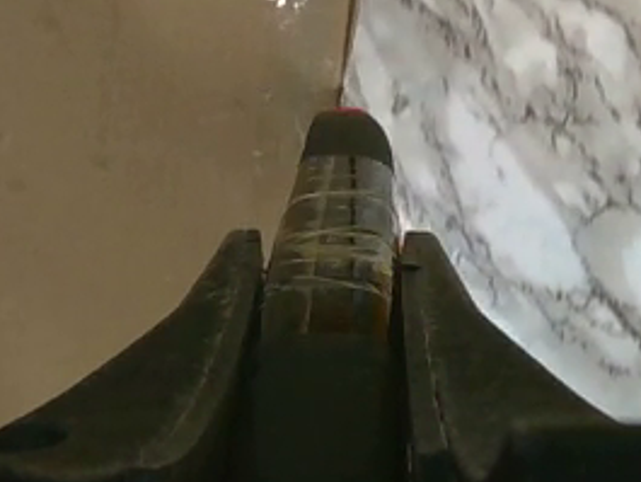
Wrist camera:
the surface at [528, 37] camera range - 30.0 centimeters
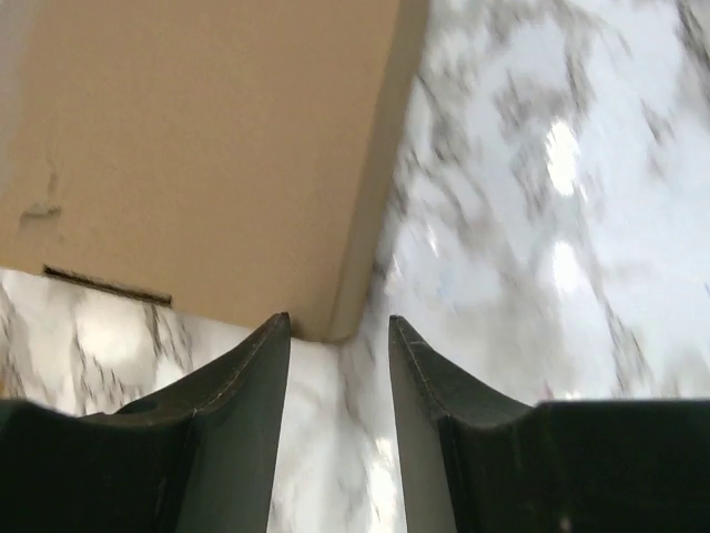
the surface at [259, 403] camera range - 9.7 centimeters
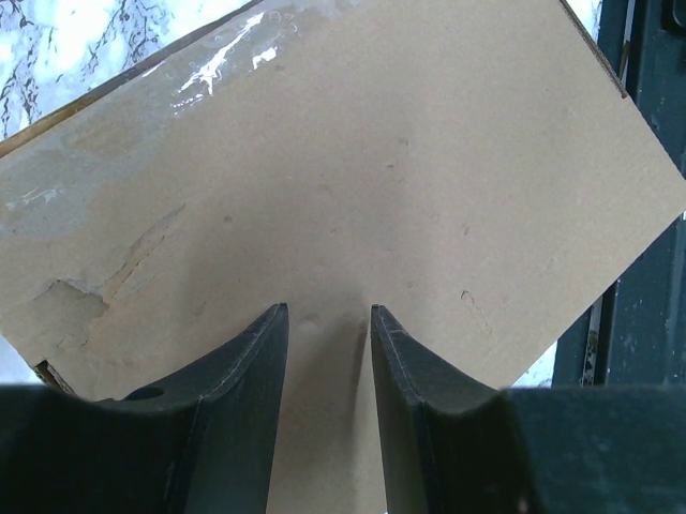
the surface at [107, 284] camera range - 14.0 centimeters
